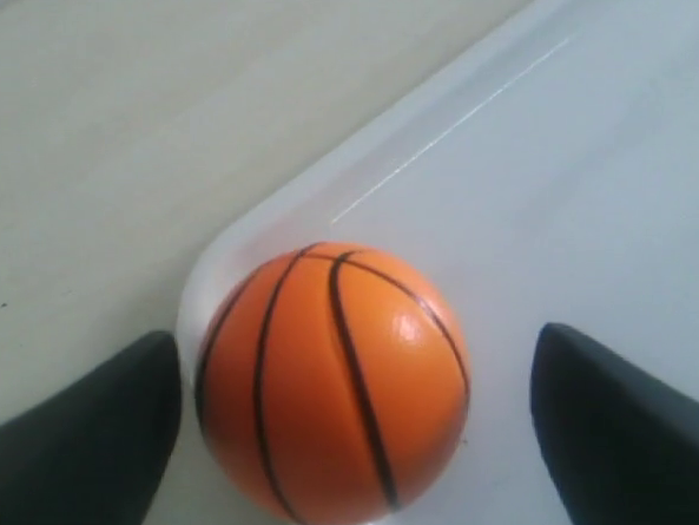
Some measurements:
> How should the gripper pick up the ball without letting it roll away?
Grip both sides evenly, then lift gently.
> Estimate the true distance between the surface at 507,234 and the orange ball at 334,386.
93 mm
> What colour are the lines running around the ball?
Black
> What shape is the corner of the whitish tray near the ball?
Smoothly rounded
